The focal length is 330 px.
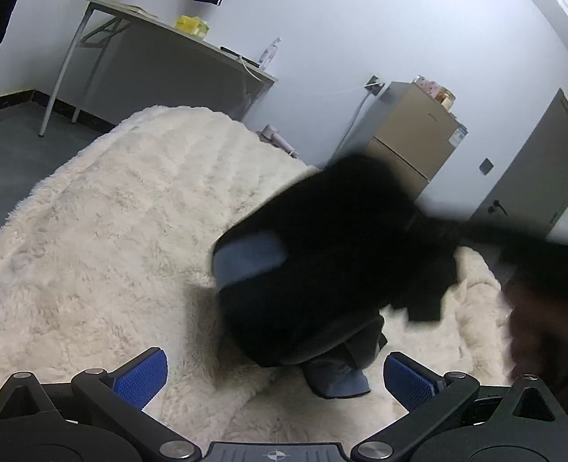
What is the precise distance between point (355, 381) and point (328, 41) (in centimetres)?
174.1

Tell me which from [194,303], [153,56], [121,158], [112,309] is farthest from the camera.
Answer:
[153,56]

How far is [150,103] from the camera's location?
1676 millimetres

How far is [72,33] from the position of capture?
1.427m

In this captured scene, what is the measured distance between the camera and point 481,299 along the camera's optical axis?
2.770ft

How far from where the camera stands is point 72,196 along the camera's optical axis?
0.326 metres

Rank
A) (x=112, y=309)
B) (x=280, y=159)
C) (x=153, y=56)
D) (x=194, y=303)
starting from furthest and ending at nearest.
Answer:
(x=153, y=56)
(x=280, y=159)
(x=194, y=303)
(x=112, y=309)

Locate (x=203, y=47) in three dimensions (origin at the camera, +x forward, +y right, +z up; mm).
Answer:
(1219, -324, 778)

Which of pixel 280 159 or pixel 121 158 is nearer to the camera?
pixel 121 158

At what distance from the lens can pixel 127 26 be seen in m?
1.398

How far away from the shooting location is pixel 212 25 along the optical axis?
1514 millimetres

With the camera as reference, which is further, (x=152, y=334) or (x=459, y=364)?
(x=459, y=364)

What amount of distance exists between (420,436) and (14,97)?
2248 mm

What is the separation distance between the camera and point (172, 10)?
1.446 meters

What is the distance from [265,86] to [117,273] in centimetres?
131.7

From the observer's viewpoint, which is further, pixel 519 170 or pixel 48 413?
pixel 519 170

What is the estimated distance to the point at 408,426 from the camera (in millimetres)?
65

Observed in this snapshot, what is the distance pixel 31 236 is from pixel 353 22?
183.3cm

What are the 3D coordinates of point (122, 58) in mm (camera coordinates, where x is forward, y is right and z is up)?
(1535, -881, 997)

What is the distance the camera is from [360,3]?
58.77 inches

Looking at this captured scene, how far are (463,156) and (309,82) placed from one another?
3.498 ft

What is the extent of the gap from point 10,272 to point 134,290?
11.9cm

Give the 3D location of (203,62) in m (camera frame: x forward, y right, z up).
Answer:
(1.603, -0.419, 0.917)
